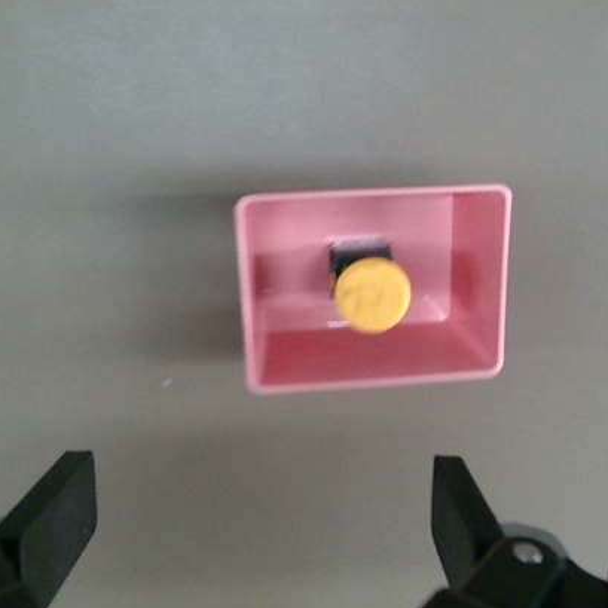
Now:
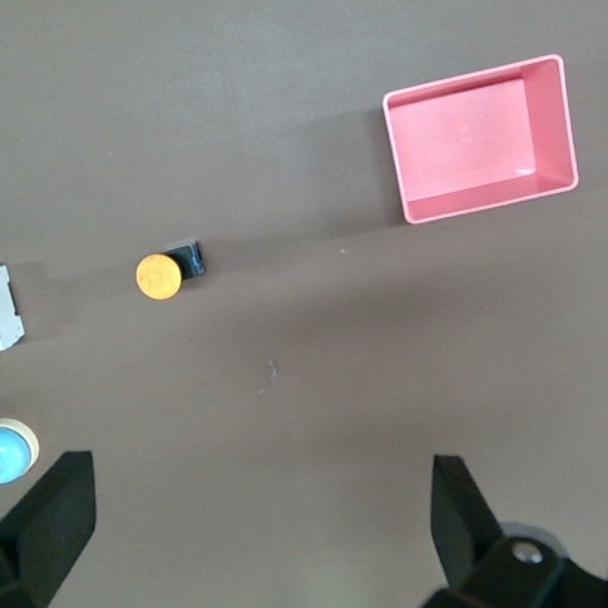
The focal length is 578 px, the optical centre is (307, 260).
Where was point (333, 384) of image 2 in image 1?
[128, 555]
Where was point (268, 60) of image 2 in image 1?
[89, 94]
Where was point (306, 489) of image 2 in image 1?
out of view
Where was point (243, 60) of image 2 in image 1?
[50, 86]
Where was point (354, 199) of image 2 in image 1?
[191, 316]
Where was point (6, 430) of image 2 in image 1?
out of view
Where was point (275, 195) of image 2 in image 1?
[76, 291]
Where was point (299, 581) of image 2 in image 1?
out of view
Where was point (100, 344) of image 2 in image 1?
out of view
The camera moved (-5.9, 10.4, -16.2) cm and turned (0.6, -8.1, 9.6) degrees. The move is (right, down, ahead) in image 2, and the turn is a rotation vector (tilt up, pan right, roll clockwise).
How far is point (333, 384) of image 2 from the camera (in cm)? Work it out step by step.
Same point in image 1: (128, 555)
Lens distortion: small
Without the rotation = (128, 555) rotated by (-0.6, 8.1, -9.6) degrees = (264, 573)
Parallax in y = 573 - 384 = 189 px
Pixels from centre = 573 - 260 = 313 px
Depth = (focal length * move down - pixels from centre * move ahead) / parallax = (578 * 10.4 - 313 * (-16.2)) / 189 = (6011.2 - (-5070.6)) / 189 = 11081.8 / 189 = 58.6 cm
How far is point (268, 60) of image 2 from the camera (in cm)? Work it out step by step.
Same point in image 1: (89, 94)
Lens distortion: small
Without the rotation = (89, 94) rotated by (-0.6, 8.1, -9.6) degrees = (156, 138)
Parallax in x = 156 - 268 = -112 px
Pixels from centre = 156 - 307 = -151 px
Depth = (focal length * move right - pixels from centre * move ahead) / parallax = (578 * (-5.9) - (-151) * (-16.2)) / (-112) = (-3410.2 - 2446.2) / (-112) = -5856.4 / (-112) = 52.3 cm
